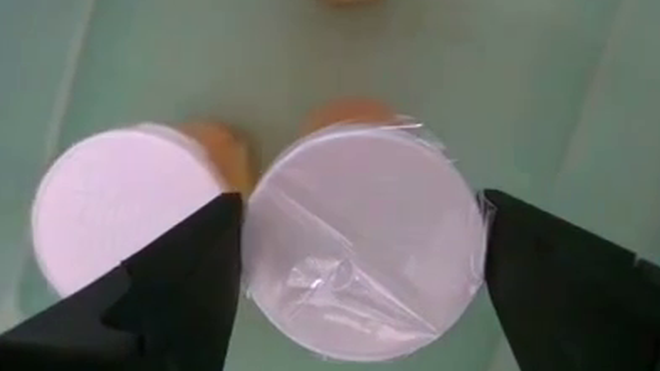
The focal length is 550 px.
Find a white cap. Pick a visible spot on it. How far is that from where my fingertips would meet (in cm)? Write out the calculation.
Where the fingertips would meet: at (368, 220), depth ≈ 10.9 cm
White cap: at (135, 177), depth ≈ 11.9 cm
Forward = object depth - fingertip depth = 11.9 - 10.9 = 1.0 cm
Right of the fingertips ≈ -5.0 cm
Down from the fingertips ≈ -0.8 cm
Distance = √(forward² + right² + down²) = √(1.0² + (-5.0)² + (-0.8)²) = 5.2 cm
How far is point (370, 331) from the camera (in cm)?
9.3
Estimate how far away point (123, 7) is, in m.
0.176
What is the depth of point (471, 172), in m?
0.175
